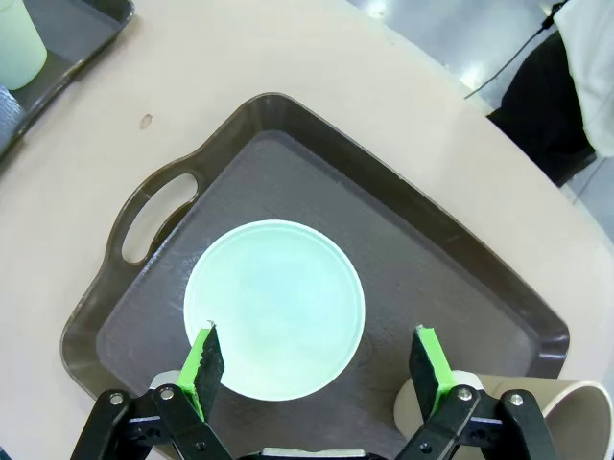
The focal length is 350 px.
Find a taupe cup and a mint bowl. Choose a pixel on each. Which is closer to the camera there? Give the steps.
Taupe cup: at (580, 422), depth ~ 13.6 cm
Mint bowl: at (275, 321), depth ~ 21.6 cm
Compare the depths: 13.6 < 21.6
Closer to the camera: taupe cup
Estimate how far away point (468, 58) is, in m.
1.315
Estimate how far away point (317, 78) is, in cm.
30.7
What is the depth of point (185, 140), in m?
0.276
